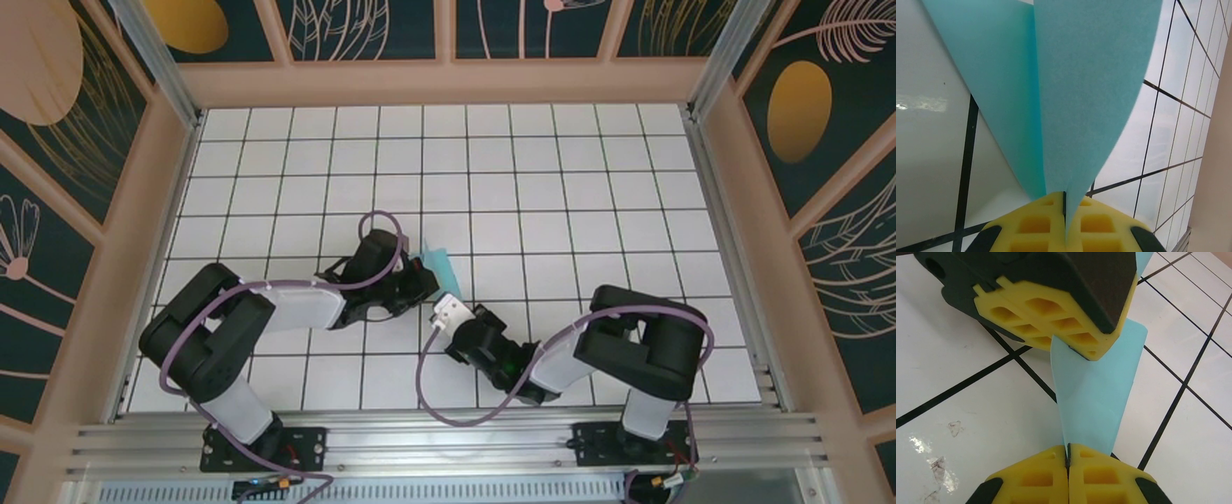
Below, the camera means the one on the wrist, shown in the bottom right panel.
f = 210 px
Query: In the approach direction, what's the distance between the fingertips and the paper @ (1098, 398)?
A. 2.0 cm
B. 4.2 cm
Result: B
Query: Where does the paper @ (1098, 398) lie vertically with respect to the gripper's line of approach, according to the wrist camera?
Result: up: 0.5 cm
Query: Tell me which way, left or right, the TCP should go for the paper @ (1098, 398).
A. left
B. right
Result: B
